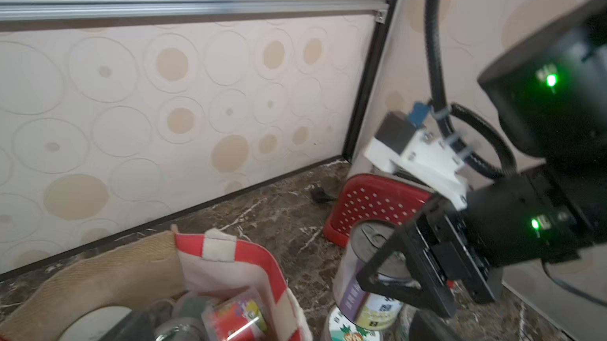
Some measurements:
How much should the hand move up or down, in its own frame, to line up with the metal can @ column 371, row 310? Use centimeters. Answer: Down by 14.9 centimeters.
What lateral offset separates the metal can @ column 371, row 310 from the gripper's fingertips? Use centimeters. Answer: Right by 9.3 centimeters.
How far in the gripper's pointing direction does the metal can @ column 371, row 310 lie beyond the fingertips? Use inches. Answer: 4.7 inches.
